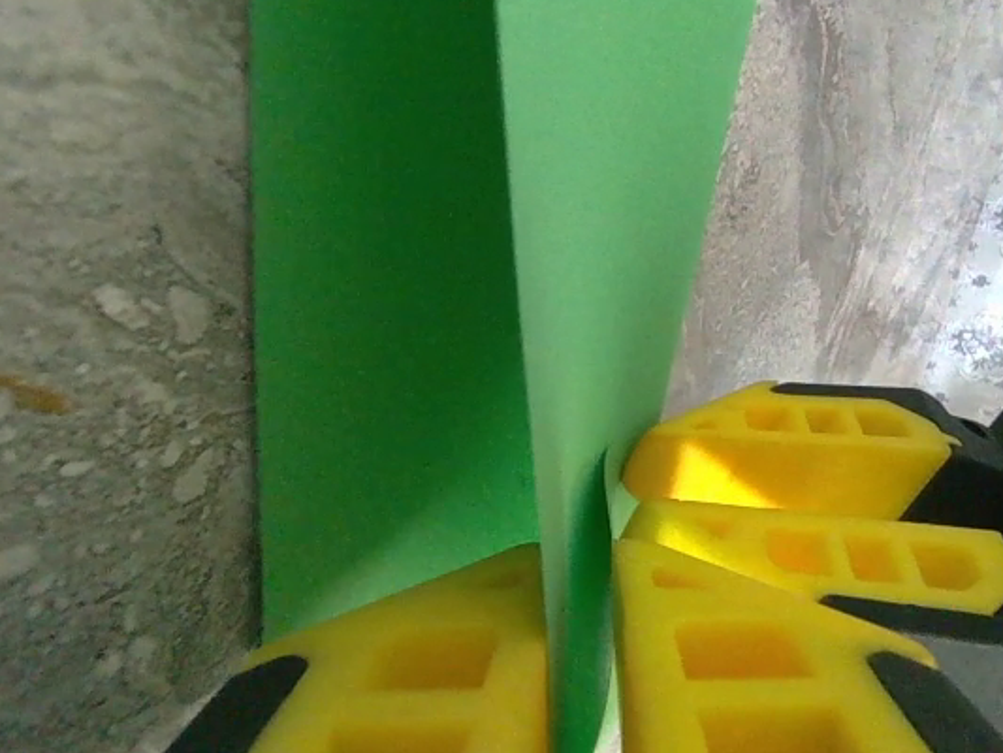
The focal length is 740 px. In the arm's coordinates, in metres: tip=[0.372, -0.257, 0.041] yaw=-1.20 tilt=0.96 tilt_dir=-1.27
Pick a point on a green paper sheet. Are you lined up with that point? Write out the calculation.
Green paper sheet: at (433, 166)
Going straight down, the gripper lands at: (484, 526)
Error right in the picture ≈ 0.001 m
Error up in the picture ≈ 0.050 m
Picture right, in the arm's axes = (cos(yaw), sin(yaw)) = (cos(-1.20), sin(-1.20)) = (0.362, -0.932)
Picture up, in the arm's axes = (-sin(yaw), cos(yaw)) = (0.932, 0.362)
Move = error right × picture right + error up × picture up = 0.001 × (0.362, -0.932) + 0.050 × (0.932, 0.362) = (0.047, 0.017) m
Target = tip + move = (0.372, -0.257) + (0.047, 0.017) = (0.419, -0.240) m
Distance to move = √(0.047² + 0.017²) = 0.050 m
Lined up (within 0.02 m)? 0.050 ≥ 0.02, so no
